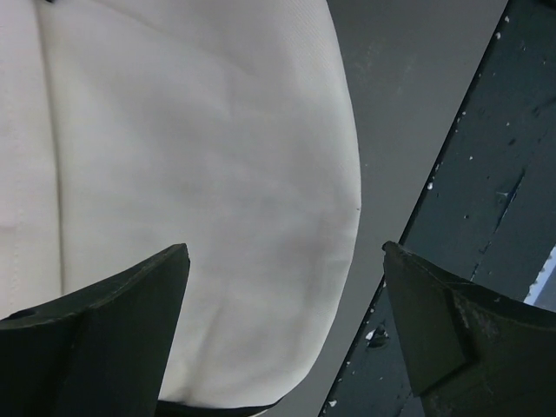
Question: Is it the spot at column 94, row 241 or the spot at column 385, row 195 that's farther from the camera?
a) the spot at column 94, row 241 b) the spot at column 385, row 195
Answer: b

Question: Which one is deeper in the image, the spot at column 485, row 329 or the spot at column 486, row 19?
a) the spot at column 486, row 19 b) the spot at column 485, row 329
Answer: a

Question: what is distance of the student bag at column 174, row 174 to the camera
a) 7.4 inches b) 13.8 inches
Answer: a

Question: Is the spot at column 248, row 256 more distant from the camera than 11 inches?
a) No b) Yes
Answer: a

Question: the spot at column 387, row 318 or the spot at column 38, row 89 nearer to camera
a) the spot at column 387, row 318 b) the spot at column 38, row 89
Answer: b

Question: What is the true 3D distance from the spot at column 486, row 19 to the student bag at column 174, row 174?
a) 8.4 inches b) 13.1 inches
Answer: a

